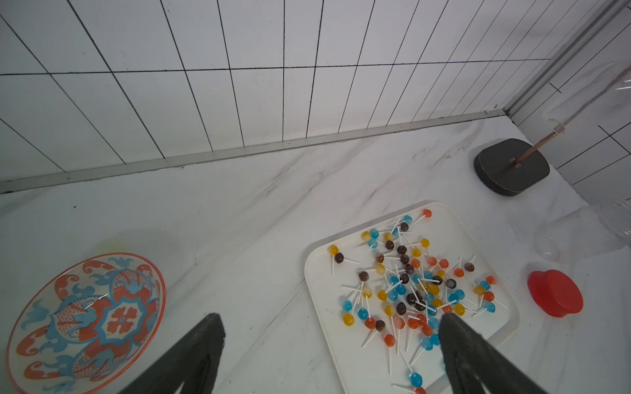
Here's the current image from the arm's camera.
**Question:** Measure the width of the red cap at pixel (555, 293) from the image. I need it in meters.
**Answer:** Roughly 0.072 m

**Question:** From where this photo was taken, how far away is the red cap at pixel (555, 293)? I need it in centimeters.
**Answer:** Roughly 35.7 cm

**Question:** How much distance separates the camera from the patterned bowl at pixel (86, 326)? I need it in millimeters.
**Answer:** Roughly 237 mm

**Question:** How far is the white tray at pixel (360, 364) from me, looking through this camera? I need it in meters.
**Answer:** Roughly 0.282 m

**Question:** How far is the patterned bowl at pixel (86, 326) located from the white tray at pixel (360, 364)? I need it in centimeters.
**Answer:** Roughly 31.1 cm

